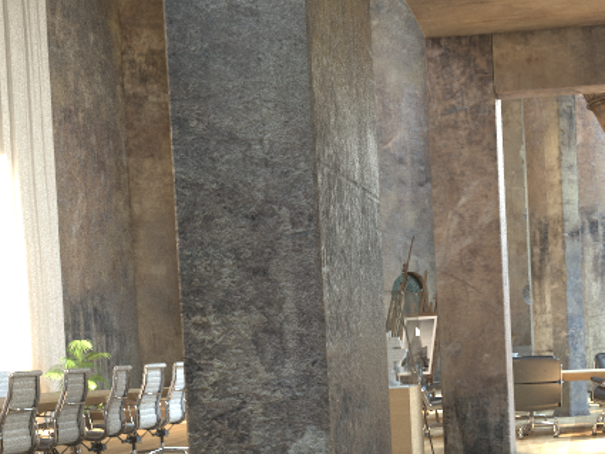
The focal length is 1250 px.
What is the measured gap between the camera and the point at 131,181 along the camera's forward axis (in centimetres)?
2678

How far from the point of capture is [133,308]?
86.3ft

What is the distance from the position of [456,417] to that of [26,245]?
38.8ft

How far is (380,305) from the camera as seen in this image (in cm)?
477

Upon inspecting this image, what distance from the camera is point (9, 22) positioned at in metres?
21.5

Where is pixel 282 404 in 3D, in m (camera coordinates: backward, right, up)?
(-3.78, -0.06, -0.54)

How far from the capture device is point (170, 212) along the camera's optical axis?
26986mm

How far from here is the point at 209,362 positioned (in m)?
3.85

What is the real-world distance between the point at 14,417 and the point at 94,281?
15.4 m

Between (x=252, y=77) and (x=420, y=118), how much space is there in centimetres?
2261

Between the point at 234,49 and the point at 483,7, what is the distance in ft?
23.2

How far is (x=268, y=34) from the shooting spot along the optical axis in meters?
3.89

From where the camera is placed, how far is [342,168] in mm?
4217

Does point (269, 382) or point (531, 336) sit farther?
point (531, 336)

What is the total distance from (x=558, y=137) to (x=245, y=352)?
46.1 ft

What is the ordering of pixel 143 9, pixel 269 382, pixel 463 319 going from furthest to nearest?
pixel 143 9 > pixel 463 319 > pixel 269 382

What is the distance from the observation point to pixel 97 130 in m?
25.3

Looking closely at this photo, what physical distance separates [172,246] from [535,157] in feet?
25.6

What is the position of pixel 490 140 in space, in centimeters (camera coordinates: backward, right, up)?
(-1142, 170, 78)

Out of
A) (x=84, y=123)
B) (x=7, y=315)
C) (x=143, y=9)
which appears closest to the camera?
(x=7, y=315)

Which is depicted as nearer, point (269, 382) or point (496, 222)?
point (269, 382)

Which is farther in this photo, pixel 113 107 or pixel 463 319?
pixel 113 107

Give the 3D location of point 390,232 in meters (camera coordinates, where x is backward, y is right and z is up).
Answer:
(-25.61, 1.80, -0.12)
